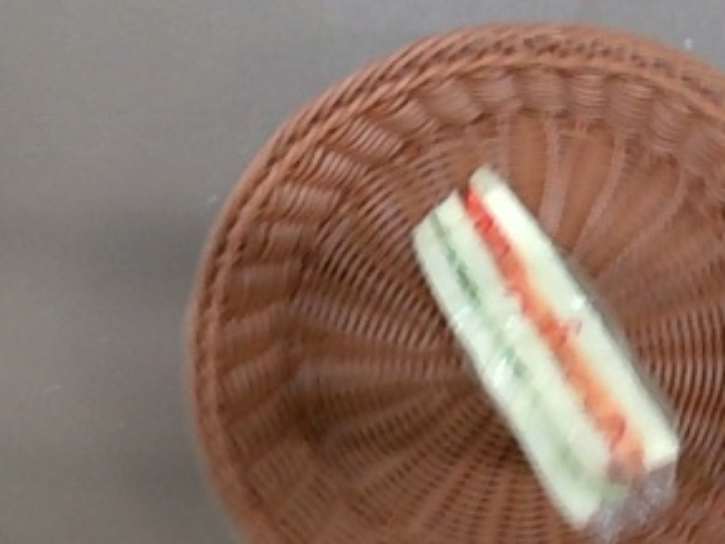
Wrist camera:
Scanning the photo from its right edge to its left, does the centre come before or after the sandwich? after
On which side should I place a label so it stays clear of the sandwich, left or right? left
